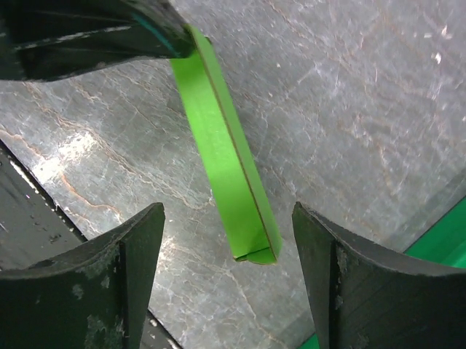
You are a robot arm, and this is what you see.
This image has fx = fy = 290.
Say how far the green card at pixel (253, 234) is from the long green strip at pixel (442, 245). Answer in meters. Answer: 0.188 meters
